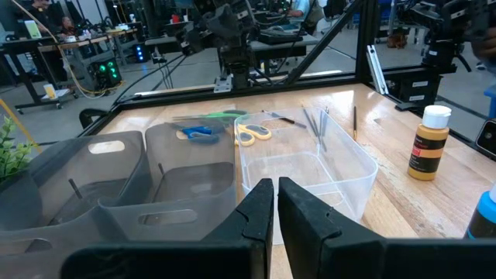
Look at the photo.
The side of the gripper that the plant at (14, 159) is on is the left.
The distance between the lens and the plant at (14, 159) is 30 centimetres.
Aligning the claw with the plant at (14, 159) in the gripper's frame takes 30 centimetres left and 7 centimetres down.
